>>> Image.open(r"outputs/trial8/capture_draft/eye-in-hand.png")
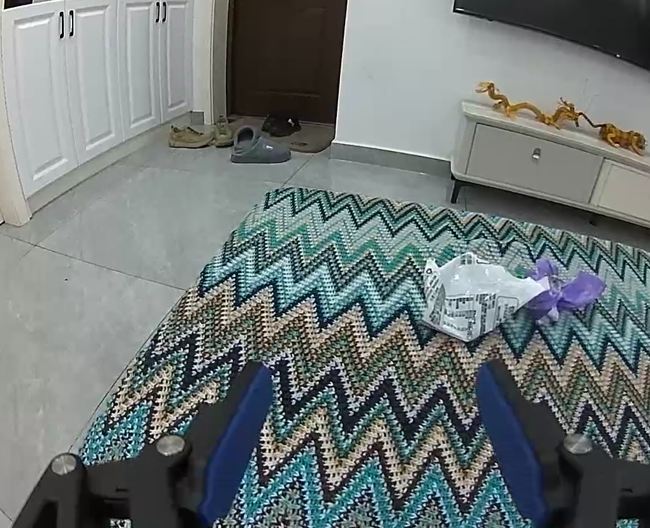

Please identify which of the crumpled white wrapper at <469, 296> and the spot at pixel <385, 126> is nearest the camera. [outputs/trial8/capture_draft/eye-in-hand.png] crumpled white wrapper at <469, 296>
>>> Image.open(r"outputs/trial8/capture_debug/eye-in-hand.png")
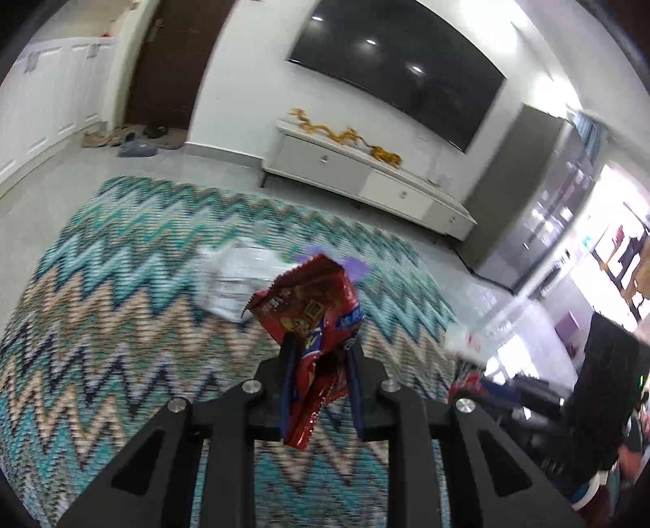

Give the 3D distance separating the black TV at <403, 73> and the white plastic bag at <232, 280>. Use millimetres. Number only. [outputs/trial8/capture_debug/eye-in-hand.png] 1818
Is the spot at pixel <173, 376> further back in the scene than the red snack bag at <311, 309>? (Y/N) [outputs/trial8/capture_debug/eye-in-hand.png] Y.
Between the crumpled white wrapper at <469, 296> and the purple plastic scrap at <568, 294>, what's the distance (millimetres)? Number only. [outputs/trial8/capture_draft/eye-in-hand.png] 114
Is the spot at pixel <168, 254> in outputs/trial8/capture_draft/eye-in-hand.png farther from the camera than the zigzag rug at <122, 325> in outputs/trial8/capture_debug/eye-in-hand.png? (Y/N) Y.
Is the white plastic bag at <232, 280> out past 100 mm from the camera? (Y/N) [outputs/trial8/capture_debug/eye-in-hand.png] Y.
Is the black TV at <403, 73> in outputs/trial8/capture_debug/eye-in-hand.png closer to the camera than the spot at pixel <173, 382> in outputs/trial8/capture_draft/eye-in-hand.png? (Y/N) N.
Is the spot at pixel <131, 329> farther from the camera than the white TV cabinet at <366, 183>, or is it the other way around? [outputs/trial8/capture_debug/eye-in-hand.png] white TV cabinet at <366, 183>
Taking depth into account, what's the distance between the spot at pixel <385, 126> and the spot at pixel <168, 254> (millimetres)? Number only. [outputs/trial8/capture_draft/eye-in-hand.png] 1196
